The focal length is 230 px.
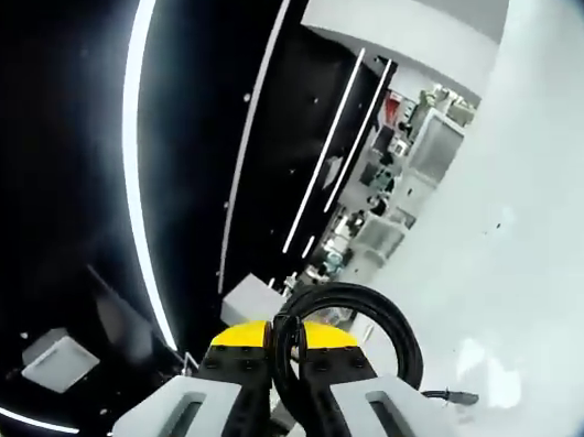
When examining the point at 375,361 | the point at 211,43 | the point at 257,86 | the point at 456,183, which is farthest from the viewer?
the point at 257,86

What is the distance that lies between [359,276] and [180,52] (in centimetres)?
312.5

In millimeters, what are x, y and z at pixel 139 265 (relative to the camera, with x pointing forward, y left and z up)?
(2167, 1705, -526)

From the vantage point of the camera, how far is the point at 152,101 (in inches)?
61.94

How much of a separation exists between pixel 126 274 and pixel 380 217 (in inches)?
111.32

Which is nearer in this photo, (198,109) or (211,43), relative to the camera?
(211,43)

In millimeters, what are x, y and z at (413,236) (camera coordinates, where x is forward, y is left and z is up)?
(779, -451, -64)

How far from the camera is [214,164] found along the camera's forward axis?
2.65 m

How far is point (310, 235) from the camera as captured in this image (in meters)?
5.45

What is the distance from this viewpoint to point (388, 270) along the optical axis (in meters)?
0.88

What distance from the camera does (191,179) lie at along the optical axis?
2477mm

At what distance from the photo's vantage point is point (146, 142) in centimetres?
173.8

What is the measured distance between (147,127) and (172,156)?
479mm

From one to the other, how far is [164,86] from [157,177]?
925 mm

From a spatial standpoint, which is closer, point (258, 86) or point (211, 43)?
point (211, 43)

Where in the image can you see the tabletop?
(551, 235)

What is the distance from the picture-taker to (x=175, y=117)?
1875mm

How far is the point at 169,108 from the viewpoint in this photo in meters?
1.76

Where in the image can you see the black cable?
(360,307)
